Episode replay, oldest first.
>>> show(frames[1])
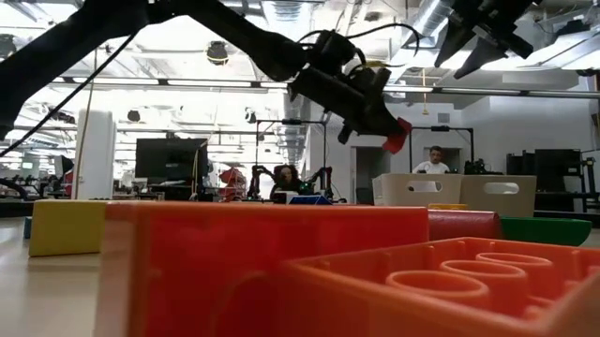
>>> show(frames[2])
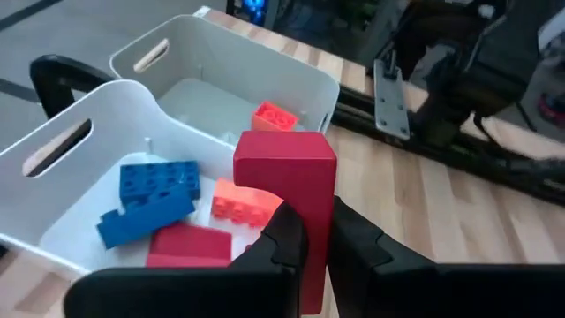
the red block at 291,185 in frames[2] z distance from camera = 84 mm
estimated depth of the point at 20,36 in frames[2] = 1476 mm
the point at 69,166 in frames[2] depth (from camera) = 211 mm
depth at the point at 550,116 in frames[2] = 2330 mm
